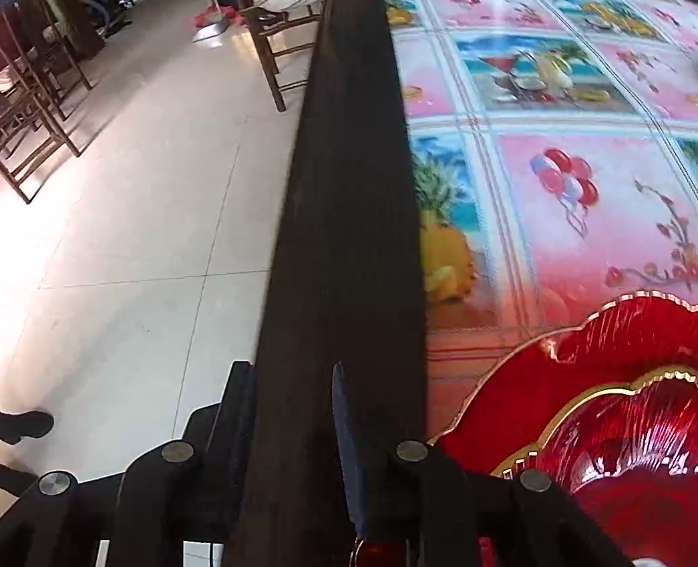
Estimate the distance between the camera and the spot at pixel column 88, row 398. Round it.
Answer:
1.0 m
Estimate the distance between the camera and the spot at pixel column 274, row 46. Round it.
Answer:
1.9 m
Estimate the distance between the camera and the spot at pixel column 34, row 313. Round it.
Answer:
1.2 m
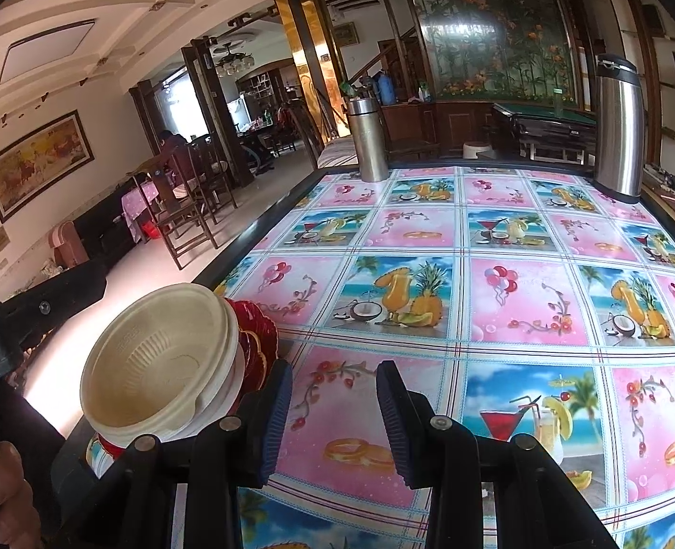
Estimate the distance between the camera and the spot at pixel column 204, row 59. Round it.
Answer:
3.0 m
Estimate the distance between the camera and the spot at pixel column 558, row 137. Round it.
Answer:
1.3 m
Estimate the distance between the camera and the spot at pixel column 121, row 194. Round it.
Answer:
3.4 m
